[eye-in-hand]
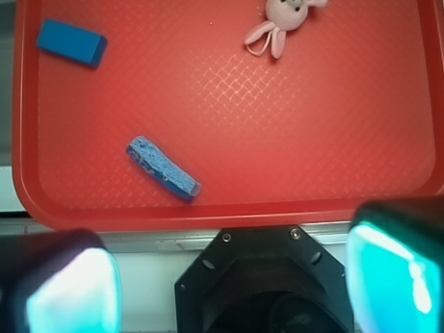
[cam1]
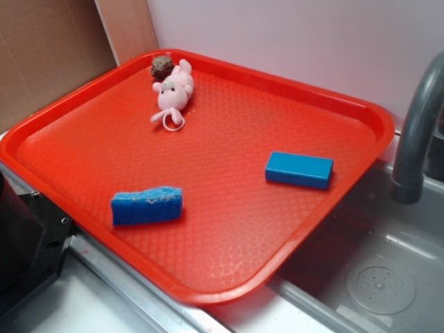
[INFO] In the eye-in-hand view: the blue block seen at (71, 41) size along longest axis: 2.5 inches
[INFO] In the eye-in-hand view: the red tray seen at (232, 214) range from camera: 10.9 inches
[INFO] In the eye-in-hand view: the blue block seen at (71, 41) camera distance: 11.0 inches
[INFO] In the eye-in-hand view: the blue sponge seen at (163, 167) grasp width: 0.8 inches
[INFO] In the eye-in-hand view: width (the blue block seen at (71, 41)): 1.2 inches
